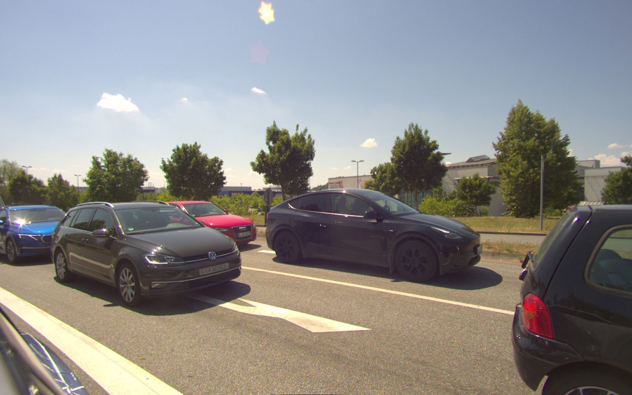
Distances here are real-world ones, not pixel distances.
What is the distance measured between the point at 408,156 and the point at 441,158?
9.75 feet

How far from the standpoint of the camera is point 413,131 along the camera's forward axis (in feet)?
95.2

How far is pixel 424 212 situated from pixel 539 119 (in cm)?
2206

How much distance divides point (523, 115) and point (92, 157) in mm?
45782

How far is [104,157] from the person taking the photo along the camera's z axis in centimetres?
4107

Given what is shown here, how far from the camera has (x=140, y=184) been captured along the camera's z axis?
40871mm

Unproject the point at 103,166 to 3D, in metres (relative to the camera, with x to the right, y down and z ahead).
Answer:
(-26.10, -3.64, 41.20)

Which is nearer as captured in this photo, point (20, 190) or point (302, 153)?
point (302, 153)

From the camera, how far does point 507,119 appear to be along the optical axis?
24269mm

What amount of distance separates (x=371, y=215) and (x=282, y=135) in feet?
76.4

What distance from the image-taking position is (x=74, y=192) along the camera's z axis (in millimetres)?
57568

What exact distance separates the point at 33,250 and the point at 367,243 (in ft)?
26.8

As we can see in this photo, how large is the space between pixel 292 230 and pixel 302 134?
22911 mm

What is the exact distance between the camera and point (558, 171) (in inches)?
875

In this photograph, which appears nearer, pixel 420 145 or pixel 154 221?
pixel 154 221

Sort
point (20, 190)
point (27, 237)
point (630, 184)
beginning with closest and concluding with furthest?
point (27, 237) < point (630, 184) < point (20, 190)

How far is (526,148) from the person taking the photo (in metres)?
22.8

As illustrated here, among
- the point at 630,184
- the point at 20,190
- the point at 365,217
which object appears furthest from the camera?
the point at 20,190

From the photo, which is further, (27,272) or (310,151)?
(310,151)

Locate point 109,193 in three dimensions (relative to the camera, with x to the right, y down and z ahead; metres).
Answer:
(-25.03, -0.36, 40.72)

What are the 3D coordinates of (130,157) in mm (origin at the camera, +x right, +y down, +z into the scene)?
(-22793, -4784, 41456)

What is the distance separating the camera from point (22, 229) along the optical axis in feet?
27.4

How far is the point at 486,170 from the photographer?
76.6 meters
